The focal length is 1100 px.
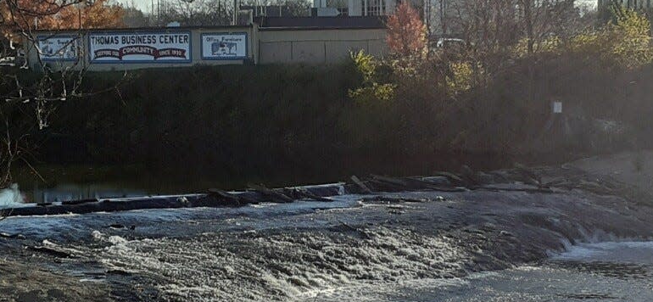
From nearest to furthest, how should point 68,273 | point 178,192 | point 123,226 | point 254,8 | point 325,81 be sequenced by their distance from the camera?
point 68,273 < point 123,226 < point 178,192 < point 325,81 < point 254,8

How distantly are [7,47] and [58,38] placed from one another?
39.3 meters

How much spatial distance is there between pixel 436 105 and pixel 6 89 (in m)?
18.1

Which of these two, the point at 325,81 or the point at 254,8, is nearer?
the point at 325,81

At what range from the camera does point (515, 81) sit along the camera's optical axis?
137 ft

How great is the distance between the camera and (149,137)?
51118 mm

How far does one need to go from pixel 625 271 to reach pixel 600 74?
2338 cm

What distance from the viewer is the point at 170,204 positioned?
2256cm

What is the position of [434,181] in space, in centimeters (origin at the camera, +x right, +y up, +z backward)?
(274, -76, -2781)

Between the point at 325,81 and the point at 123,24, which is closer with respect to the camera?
the point at 325,81

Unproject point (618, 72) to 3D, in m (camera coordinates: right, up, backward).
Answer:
(10.74, 2.88, -40.60)

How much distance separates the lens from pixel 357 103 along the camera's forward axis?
154 feet

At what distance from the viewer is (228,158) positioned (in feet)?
140

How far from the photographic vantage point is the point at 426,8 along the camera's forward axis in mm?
62790

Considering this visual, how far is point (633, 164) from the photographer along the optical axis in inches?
1338

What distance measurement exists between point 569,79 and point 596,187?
13481mm

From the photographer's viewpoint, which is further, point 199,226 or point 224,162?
point 224,162

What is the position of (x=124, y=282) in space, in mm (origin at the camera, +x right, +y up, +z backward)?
(-2792, -1821, -15045)

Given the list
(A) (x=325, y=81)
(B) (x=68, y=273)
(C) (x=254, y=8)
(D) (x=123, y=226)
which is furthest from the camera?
(C) (x=254, y=8)

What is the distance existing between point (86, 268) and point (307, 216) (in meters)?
6.13

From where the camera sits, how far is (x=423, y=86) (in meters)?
43.9

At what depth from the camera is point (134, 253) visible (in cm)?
1712

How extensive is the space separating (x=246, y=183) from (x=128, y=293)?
18799 mm
